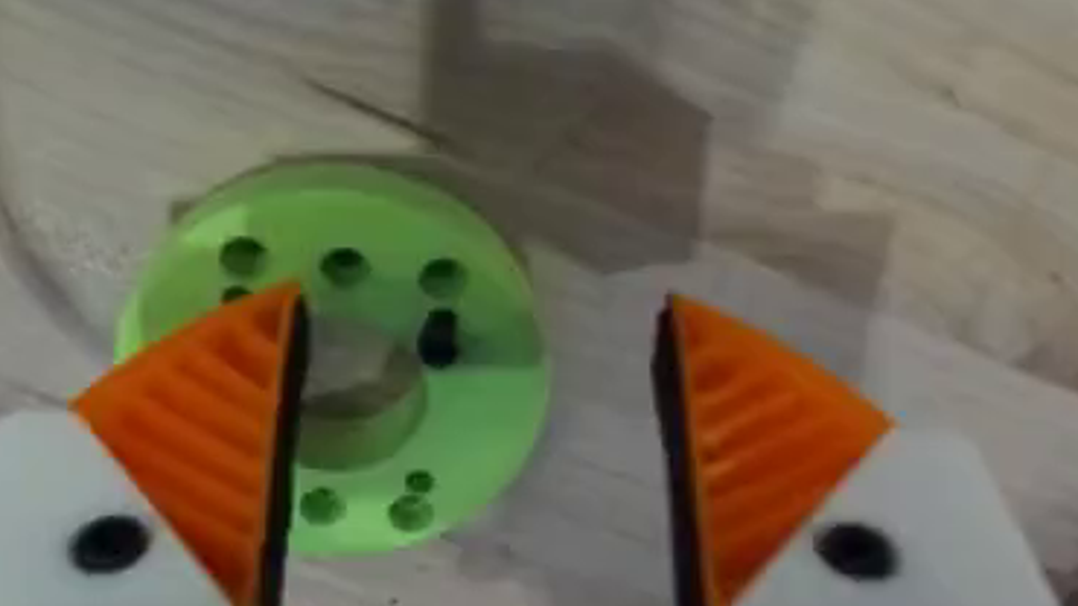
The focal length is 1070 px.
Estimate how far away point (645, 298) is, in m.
0.231
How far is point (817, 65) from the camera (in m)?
0.209
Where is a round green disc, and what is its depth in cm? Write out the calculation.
Position in the image: (418, 426)
Opposite edges: (215, 192), (491, 496)
Size in pixels = √((491 - 215)² + (496 - 192)²) = 411 px
True size ≈ 8.7 cm
Depth = focal length · true size / size in pixels = 1070 · 8.7 / 411 = 22.6 cm
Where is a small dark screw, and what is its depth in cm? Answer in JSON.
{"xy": [858, 549], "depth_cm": 12.0}
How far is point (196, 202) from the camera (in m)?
0.219
